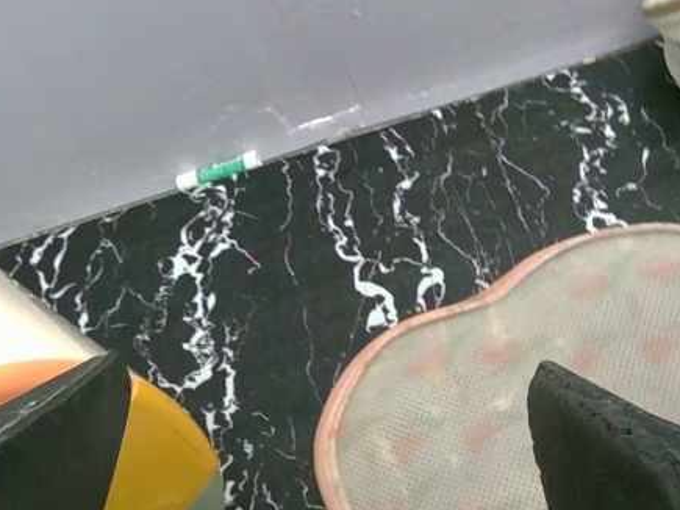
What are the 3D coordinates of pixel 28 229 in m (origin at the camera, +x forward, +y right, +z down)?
(0.654, -0.303, -0.025)

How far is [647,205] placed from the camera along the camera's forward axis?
47.4 cm

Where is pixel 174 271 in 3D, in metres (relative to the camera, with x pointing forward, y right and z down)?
(0.562, -0.138, 0.014)

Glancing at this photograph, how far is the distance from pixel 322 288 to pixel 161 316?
0.436 ft

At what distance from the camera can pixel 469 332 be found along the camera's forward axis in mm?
448

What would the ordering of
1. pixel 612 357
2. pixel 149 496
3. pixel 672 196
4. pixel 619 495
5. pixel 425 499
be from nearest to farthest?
pixel 619 495
pixel 149 496
pixel 425 499
pixel 612 357
pixel 672 196

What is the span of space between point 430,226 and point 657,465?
1.417 ft

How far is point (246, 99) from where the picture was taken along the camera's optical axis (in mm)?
603

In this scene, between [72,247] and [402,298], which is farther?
[72,247]

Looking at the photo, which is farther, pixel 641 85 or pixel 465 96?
pixel 465 96

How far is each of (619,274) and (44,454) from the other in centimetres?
40.9

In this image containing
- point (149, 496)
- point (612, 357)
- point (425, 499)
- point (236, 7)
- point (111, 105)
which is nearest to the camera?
point (149, 496)

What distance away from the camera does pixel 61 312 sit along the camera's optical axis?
1.862 feet

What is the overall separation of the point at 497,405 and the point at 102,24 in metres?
0.413

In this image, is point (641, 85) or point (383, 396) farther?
point (641, 85)

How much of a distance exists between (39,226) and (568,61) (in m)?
0.509

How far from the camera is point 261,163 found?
61.8 cm

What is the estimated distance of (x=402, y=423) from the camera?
42.0 cm

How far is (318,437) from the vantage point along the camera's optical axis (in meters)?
0.422

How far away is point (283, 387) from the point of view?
46.2cm

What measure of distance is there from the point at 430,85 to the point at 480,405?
30.9cm

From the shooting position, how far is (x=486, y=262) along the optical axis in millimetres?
482

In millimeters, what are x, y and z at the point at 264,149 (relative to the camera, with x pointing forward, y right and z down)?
(626, -69, -96)
